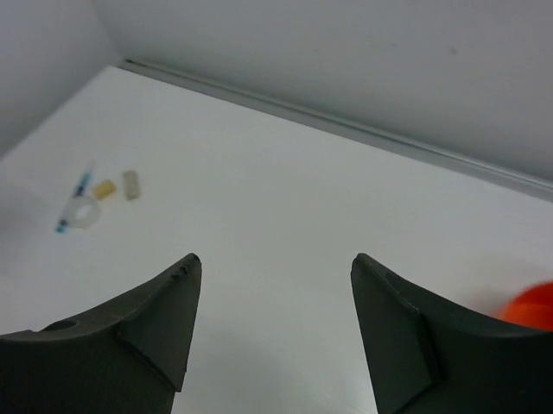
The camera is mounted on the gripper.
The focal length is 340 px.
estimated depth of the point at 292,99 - 0.651 meters
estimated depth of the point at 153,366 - 0.092 meters
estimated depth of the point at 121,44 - 0.802 meters
